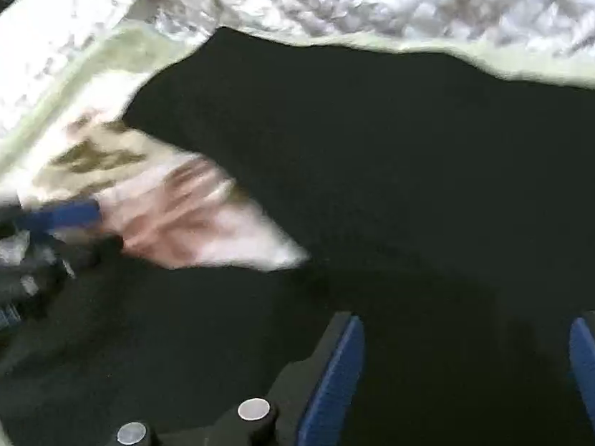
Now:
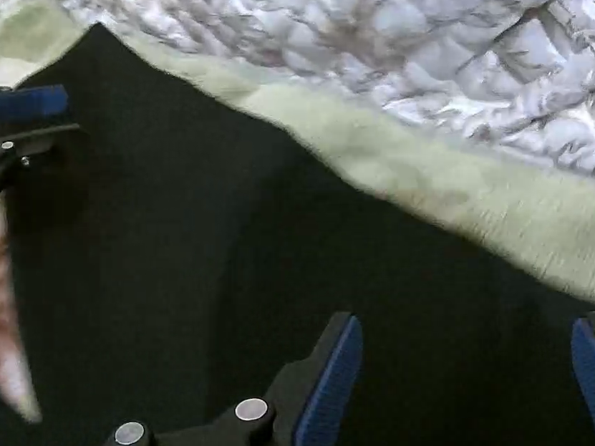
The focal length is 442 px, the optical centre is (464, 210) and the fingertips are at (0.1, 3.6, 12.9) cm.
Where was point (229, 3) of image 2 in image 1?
out of view
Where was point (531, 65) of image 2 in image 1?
[580, 7]
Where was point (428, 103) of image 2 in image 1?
[514, 46]
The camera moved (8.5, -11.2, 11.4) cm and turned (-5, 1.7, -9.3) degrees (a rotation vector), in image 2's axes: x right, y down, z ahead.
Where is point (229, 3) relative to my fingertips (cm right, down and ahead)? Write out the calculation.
Match in image 1: out of view, so can't triangulate
Depth by eye ≈ 24.6 cm
Right of the camera ≈ -16.0 cm
Down from the camera ≈ -14.2 cm
From the fingertips = (right, down, depth) − fingertips = (-16.0, -14.2, 24.6) − (0.1, 3.6, 12.9) = (-16.1, -17.8, 11.7) cm
If I closed now, would that point be between the fingertips? no
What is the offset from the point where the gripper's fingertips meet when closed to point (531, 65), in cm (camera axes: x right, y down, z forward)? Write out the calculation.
Match in image 1: (580, 7)
Lens distortion: too large to triangulate
Depth by eye ≈ 21.3 cm
Right of the camera ≈ 3.4 cm
Down from the camera ≈ -7.3 cm
From the fingertips = (right, down, depth) − fingertips = (3.4, -7.3, 21.3) − (0.1, 3.6, 12.9) = (3.3, -10.9, 8.4) cm
If I closed now, would that point be between the fingertips? no
